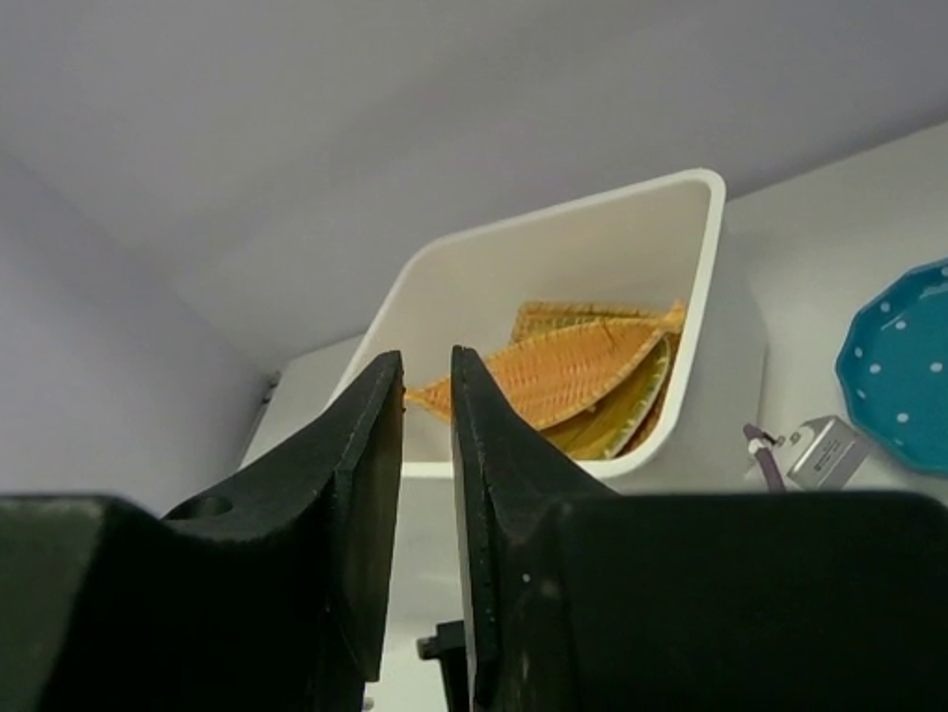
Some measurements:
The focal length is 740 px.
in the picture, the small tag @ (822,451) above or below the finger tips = below
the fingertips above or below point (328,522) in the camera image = above
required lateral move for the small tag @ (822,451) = right
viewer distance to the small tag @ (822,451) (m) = 0.361
